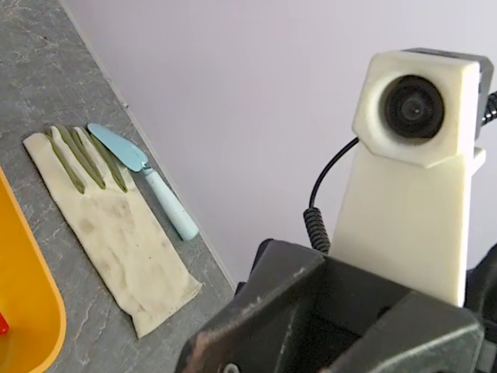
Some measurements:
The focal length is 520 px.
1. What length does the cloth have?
24.9 cm
